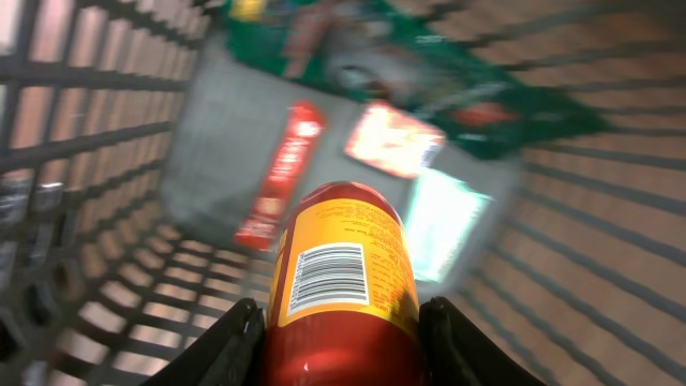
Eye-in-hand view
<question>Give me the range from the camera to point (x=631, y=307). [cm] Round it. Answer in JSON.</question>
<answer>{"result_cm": 26}</answer>
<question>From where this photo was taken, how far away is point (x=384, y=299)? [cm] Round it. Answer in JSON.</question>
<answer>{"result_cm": 8}</answer>
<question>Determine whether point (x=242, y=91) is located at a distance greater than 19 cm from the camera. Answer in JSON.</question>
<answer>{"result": true}</answer>
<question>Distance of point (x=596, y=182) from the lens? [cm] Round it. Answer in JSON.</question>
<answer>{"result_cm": 31}</answer>
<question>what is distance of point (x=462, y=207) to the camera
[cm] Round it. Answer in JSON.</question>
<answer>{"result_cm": 37}</answer>
